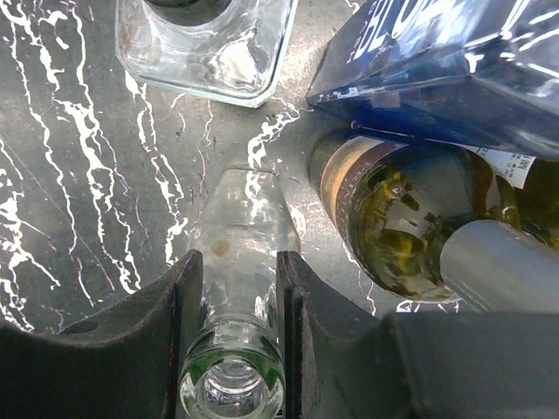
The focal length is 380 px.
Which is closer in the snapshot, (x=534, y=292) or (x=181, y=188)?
(x=534, y=292)

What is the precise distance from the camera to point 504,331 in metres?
0.03

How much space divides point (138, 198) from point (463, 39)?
32.4cm

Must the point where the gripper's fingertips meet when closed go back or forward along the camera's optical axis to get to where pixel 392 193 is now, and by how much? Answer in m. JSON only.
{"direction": "forward", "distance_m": 0.022}

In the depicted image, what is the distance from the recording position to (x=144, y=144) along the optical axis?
33.9cm

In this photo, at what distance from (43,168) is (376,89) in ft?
1.07

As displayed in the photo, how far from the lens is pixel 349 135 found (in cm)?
29.6

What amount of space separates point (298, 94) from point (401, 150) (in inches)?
6.97

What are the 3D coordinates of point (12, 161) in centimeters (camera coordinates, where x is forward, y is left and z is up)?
(33.8, 24.8, 4.4)

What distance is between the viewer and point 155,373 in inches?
3.03

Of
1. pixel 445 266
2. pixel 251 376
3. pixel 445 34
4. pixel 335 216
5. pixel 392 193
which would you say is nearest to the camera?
pixel 445 34

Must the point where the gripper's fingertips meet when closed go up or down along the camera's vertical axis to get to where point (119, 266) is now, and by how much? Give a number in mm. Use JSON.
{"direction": "down", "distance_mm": 38}

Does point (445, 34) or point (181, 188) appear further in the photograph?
point (181, 188)

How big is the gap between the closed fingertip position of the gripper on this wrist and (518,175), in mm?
133

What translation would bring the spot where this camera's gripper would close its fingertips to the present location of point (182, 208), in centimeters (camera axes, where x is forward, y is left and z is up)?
(20.7, 7.7, 2.0)

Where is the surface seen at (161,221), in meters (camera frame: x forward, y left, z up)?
(0.357, 0.114, -0.011)

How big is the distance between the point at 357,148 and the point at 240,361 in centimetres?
15.0

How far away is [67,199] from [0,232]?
3.09 inches

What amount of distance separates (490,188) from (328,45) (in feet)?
0.68

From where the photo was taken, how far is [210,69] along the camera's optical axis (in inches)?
5.30

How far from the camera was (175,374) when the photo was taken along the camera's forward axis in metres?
0.10

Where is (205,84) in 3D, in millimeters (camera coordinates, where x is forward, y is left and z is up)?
(140, 28, 47)

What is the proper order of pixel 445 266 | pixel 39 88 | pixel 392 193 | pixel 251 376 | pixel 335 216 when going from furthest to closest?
pixel 39 88 > pixel 335 216 > pixel 392 193 > pixel 445 266 > pixel 251 376

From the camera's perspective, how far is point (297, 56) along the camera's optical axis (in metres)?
0.33

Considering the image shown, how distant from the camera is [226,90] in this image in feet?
0.47

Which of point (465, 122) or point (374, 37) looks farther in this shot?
point (374, 37)

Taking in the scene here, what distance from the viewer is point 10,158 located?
1.104 ft
